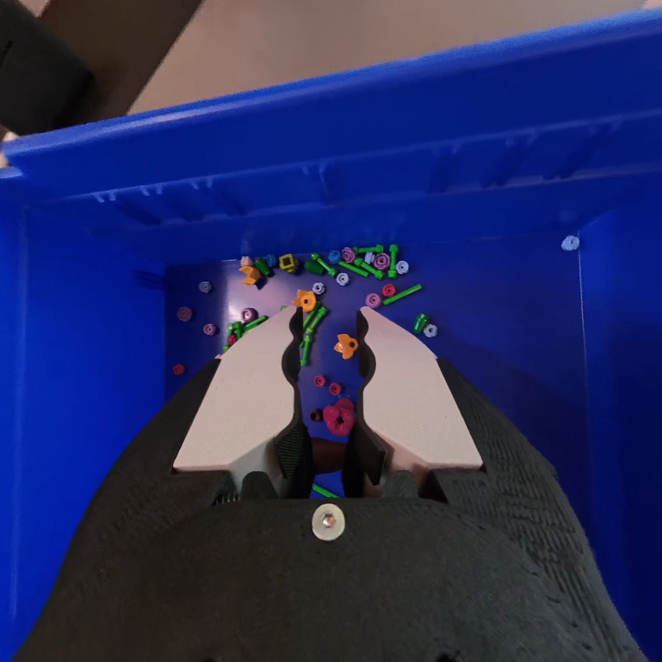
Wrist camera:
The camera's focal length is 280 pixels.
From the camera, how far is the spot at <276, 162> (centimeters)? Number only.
10.2
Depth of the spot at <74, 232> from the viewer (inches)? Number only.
5.7
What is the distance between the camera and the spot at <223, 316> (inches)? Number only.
7.5
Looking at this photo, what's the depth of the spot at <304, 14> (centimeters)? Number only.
19.0
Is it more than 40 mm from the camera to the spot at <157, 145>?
yes
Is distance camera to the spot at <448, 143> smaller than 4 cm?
no
